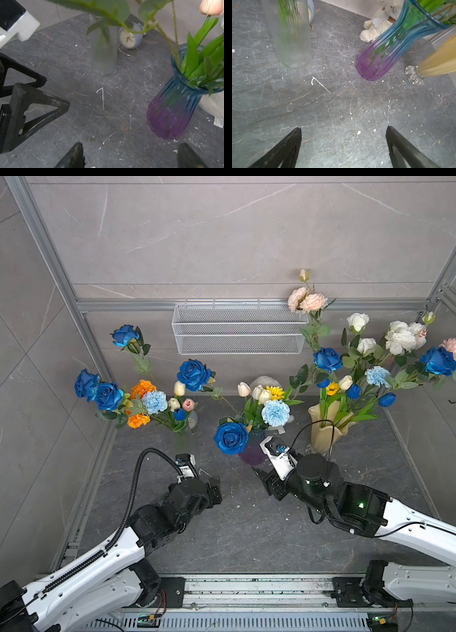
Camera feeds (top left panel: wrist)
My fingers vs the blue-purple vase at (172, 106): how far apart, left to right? It's 76 millimeters right.
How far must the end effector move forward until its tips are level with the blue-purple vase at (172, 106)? 168 millimeters forward.
